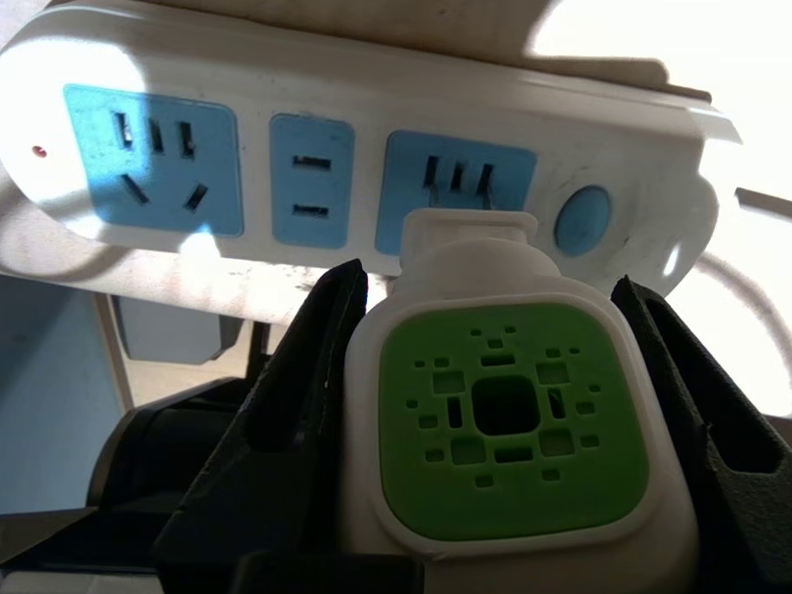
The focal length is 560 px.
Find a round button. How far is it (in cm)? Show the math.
Location: (583, 221)
Edges: (564, 253), (602, 188)
Size in pixels = sqrt((602 - 564)^2 + (253 - 188)^2) = 75 px
Physical size ≈ 1.9 cm
Depth = focal length * physical size / size in pixels = 560 * 1.9 / 75 = 14.2 cm
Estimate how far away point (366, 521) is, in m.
0.074
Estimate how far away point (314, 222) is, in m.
0.142
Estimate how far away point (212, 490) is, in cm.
7.4
